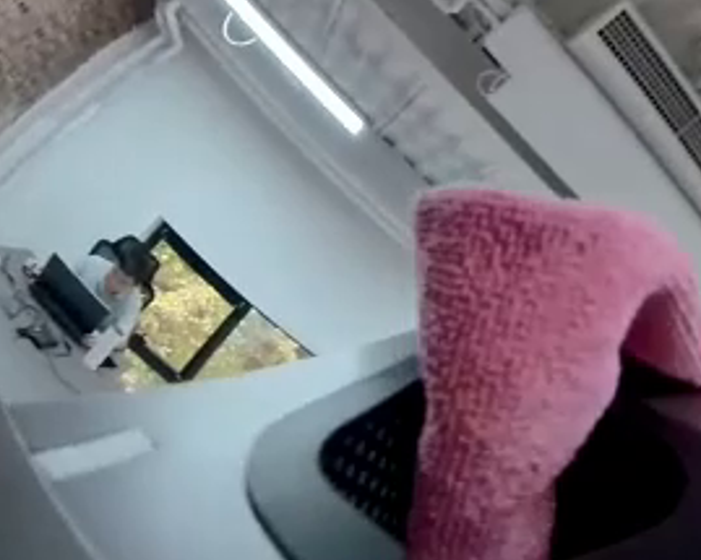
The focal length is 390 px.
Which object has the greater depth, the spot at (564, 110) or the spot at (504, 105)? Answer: the spot at (504, 105)
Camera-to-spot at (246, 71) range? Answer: around 255 cm
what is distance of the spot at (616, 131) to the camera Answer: around 112 cm
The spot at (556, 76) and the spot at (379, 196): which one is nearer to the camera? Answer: the spot at (556, 76)
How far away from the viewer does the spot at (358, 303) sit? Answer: around 351 cm
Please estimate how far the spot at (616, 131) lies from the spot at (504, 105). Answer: around 49 cm
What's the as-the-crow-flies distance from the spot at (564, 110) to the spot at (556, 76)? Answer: around 16 cm
